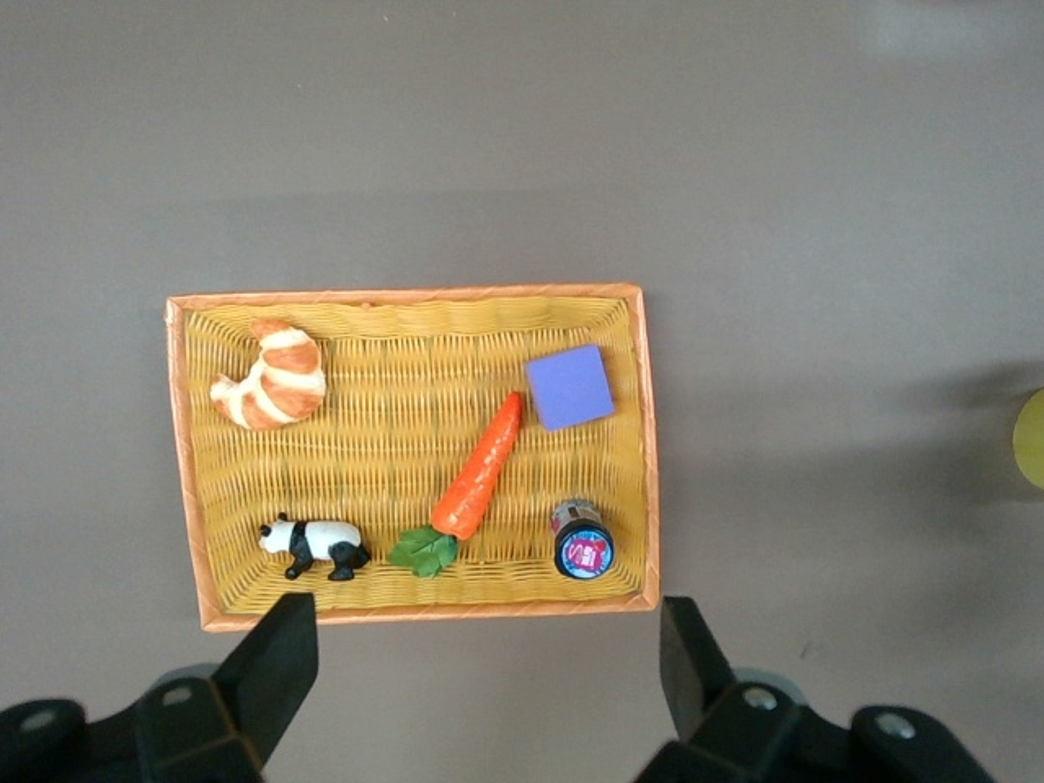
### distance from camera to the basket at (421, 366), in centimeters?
Its depth is about 58.2 centimeters.

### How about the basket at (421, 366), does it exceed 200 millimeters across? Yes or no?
Yes.

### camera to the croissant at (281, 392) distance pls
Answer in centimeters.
52.8 centimeters from the camera.

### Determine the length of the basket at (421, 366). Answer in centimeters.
Estimated 39.4 centimeters.

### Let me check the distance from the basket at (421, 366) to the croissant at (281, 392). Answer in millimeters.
Roughly 124 millimeters in a straight line.

